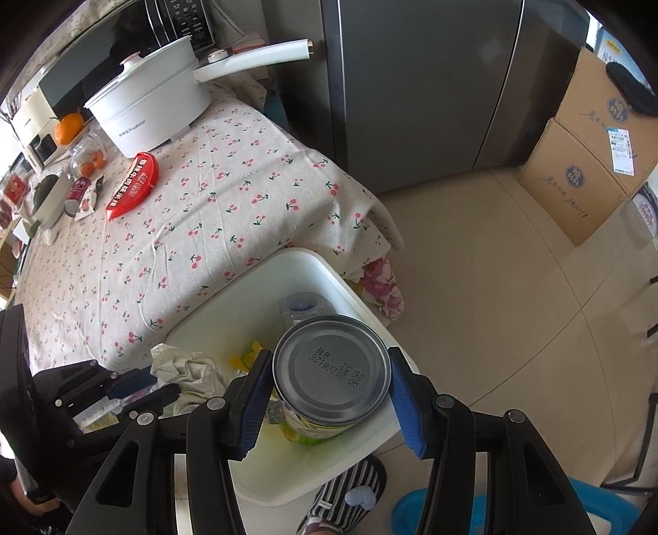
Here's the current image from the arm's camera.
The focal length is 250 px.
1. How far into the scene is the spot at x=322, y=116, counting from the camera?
45.3 centimetres.
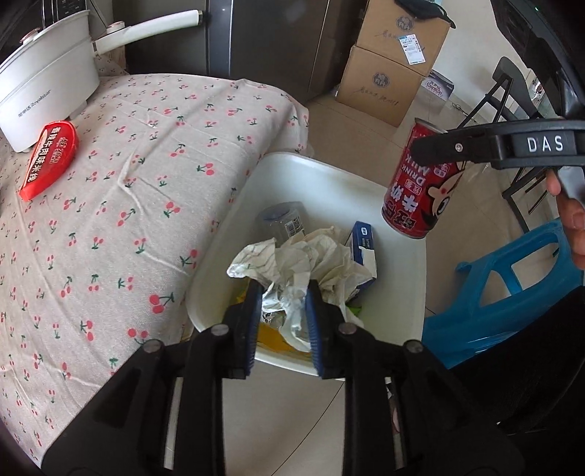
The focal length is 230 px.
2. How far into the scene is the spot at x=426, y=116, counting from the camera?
108.9 centimetres.
